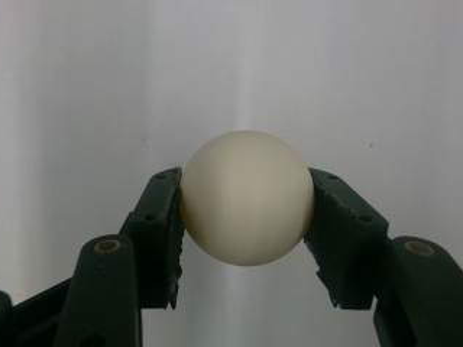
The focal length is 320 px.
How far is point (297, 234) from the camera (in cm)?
8.0
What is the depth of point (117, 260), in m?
0.061
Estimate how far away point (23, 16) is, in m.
0.182
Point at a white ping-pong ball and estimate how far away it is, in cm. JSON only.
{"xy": [246, 208], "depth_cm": 7.3}
